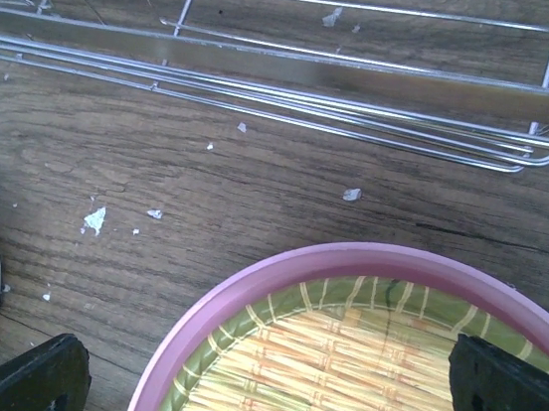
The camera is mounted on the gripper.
- What translation, sideways and vertical only, points the jaws at the rack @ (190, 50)?
- 0.03 metres left / 0.07 metres up.
- If I'm looking through this camera, how far away is the rack?
- 0.12 metres.
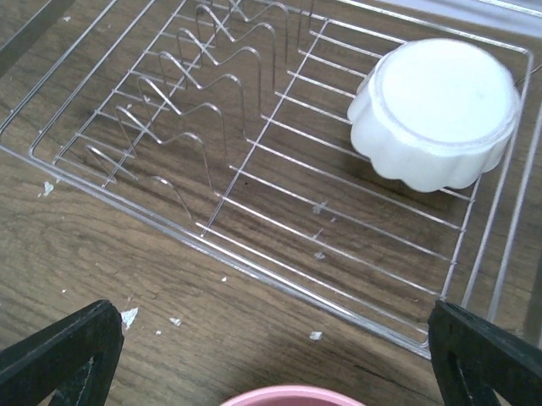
- What translation, sideways and vertical only, points the jaws at the white scalloped bowl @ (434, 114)?
- 0.13 metres right / 0.03 metres up.
- If I'm looking through this camera, how far away is the white scalloped bowl?
- 0.26 metres.
